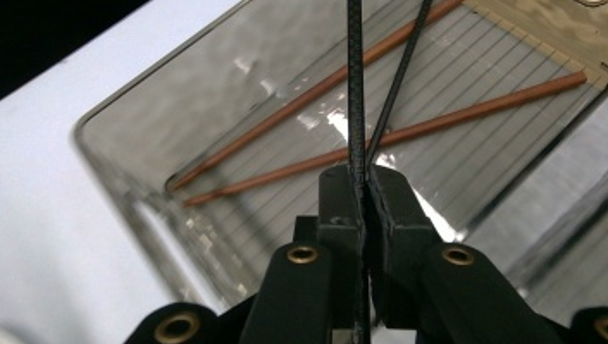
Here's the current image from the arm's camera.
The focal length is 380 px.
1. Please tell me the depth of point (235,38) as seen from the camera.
20.5 cm.
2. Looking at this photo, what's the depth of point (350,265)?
7.6 cm.
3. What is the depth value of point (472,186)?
20.7 cm.
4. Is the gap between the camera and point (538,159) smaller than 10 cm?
No.
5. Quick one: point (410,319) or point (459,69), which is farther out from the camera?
Point (459,69).
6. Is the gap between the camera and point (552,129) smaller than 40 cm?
Yes.
